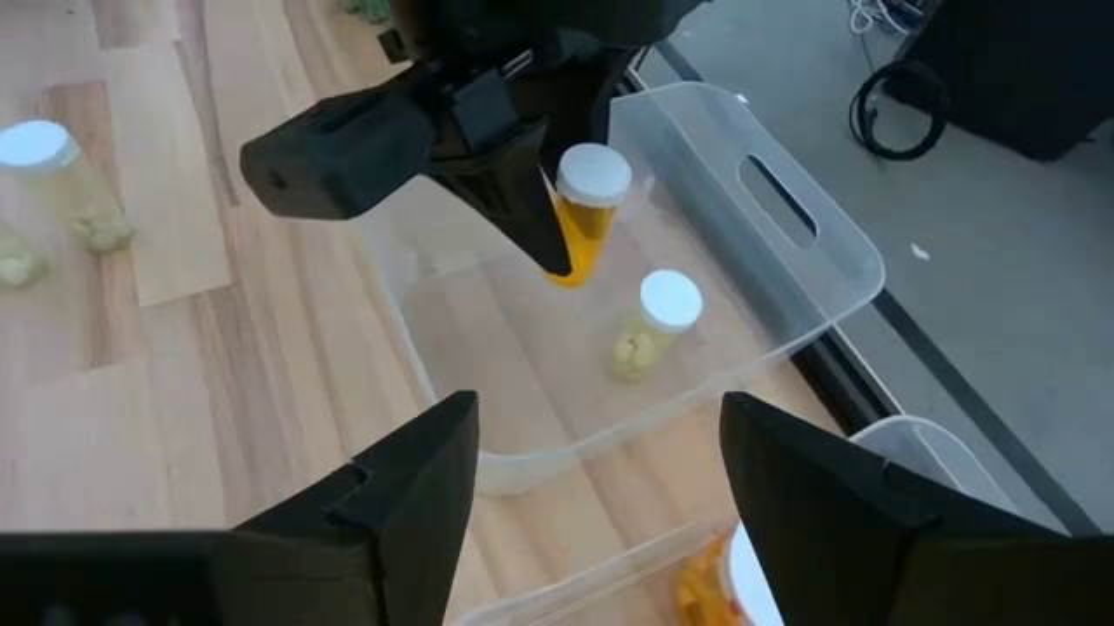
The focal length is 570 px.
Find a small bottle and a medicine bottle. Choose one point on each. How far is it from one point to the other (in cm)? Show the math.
Small bottle: pixel (40, 150), depth ≈ 23.0 cm
Medicine bottle: pixel (594, 171), depth ≈ 20.8 cm
Offset across the image ≈ 22.7 cm
Depth offset = 23.0 - 20.8 = 2.2 cm
Total distance = sqrt(offset across the image^2 + depth offset^2) = sqrt(22.7^2 + 2.2^2) = 22.8 cm
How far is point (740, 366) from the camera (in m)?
0.293
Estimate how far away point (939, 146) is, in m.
1.775
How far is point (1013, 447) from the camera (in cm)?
125.2
